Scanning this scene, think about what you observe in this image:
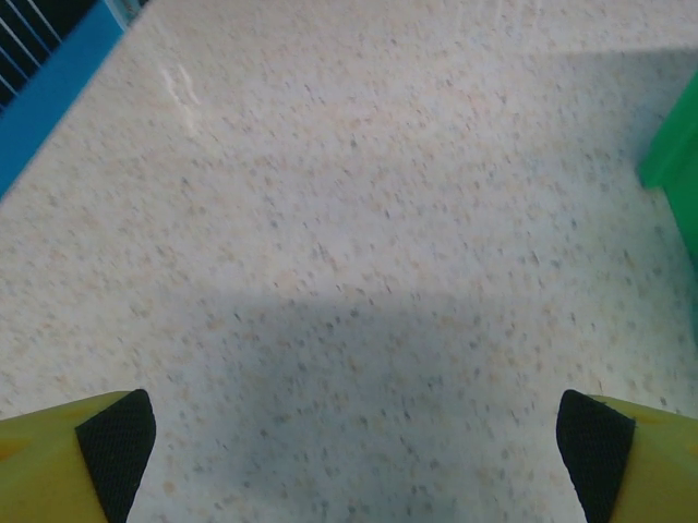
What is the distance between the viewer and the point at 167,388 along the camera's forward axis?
0.611 feet

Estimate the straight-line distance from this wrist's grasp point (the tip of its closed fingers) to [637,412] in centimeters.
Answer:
5.5

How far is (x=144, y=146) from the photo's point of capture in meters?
0.280

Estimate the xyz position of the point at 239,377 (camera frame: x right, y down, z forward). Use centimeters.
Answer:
(-4.8, 5.1, 18.4)

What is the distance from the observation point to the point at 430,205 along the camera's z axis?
8.67 inches

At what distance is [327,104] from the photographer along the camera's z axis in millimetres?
276

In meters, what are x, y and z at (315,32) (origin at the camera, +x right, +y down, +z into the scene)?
(-0.026, -0.177, 0.326)

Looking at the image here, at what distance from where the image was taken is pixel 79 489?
70 mm

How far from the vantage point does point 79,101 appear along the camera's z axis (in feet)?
1.051

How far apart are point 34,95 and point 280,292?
0.326 meters

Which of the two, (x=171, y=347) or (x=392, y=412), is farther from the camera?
(x=171, y=347)

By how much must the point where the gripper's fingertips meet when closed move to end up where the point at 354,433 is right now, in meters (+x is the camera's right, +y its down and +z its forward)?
(0.001, 0.033, 0.072)

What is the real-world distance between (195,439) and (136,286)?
8.9 centimetres

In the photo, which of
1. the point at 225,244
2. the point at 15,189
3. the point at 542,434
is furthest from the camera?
the point at 15,189

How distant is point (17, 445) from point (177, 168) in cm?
21.9

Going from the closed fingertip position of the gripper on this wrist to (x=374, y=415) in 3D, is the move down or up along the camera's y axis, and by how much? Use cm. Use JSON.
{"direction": "down", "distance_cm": 2.7}

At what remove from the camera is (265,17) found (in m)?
0.348

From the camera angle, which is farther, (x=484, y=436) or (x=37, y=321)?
(x=37, y=321)

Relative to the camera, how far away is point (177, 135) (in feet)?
0.923

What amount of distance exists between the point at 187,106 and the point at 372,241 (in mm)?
181

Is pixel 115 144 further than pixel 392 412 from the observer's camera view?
Yes

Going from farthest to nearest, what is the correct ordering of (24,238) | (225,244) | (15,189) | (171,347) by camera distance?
1. (15,189)
2. (24,238)
3. (225,244)
4. (171,347)

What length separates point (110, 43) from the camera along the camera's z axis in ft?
1.408

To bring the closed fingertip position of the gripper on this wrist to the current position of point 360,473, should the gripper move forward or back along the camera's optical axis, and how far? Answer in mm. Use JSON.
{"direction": "forward", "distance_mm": 65}

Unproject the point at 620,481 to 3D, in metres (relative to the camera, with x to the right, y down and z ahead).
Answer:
(0.047, 0.038, 0.073)

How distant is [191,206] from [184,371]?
0.324 feet

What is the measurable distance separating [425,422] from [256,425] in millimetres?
68
